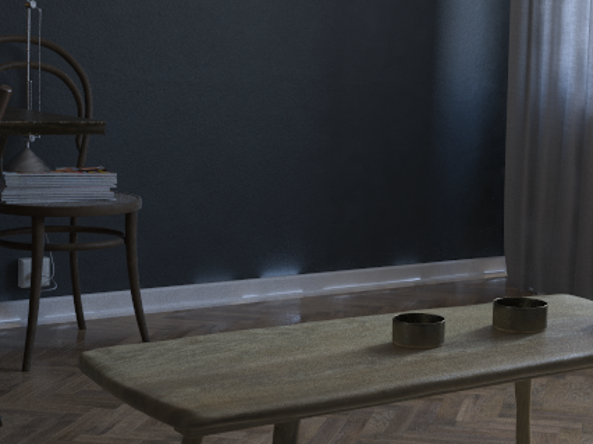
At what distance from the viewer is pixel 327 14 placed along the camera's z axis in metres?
4.55

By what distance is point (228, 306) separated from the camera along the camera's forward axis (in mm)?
4414

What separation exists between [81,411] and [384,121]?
201 cm

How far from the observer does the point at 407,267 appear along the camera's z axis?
485 cm

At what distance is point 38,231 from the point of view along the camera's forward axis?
11.5 ft

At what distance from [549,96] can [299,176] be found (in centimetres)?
99

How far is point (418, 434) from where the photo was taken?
294 centimetres

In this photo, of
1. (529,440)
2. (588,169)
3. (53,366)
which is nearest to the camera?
(529,440)

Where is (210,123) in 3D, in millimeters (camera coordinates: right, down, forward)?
(-294, -346, 4363)

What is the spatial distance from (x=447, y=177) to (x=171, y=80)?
1.26 meters

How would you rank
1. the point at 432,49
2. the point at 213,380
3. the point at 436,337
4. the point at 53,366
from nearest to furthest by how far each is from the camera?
the point at 213,380 → the point at 436,337 → the point at 53,366 → the point at 432,49

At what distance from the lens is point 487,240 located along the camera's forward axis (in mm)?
5086

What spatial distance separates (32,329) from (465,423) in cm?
125

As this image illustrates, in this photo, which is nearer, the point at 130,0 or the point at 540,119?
the point at 130,0

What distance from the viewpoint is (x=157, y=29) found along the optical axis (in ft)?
13.8

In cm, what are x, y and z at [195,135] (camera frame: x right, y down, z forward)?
(-34, -30, 434)

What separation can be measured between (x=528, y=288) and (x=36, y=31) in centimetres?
210

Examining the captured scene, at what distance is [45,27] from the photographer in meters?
4.02

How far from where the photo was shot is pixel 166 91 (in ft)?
14.0

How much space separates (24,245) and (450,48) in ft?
6.66

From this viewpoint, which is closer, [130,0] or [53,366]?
[53,366]

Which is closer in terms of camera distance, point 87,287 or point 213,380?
point 213,380

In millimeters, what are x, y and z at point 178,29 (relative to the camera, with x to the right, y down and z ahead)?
(-396, -654, 4256)
